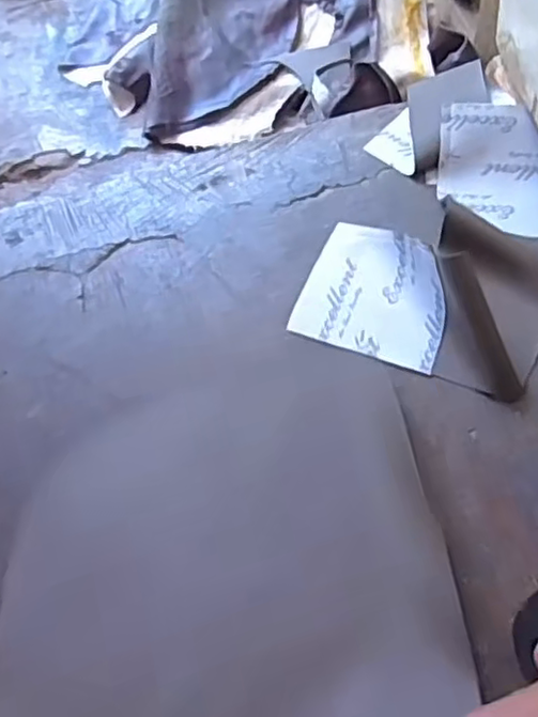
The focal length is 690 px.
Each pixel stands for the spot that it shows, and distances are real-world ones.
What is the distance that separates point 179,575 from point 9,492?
7.46 inches

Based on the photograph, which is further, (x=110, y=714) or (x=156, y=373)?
(x=156, y=373)

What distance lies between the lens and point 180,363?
726 mm

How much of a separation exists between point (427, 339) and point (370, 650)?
0.966 feet

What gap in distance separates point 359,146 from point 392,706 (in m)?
0.59

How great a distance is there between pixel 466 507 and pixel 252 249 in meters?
0.36

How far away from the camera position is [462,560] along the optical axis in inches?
24.19

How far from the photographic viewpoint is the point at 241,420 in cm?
67.9

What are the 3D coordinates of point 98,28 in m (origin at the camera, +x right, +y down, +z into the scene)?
(-0.269, -0.548, 1.151)

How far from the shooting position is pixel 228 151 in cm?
84.2

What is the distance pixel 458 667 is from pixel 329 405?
25.6cm

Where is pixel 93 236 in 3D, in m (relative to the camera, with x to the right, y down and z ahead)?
(-0.193, -0.144, 0.821)

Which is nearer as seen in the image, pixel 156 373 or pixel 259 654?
pixel 259 654

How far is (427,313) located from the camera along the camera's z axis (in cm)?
69.6

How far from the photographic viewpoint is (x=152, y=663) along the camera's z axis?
24.21 inches

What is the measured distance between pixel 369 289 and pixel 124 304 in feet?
0.87

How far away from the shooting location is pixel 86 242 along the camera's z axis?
820 mm

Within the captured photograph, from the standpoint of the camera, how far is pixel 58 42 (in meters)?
1.17

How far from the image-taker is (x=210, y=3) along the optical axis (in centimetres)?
105.9

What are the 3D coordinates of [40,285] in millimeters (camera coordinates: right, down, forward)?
(-243, -85, 802)
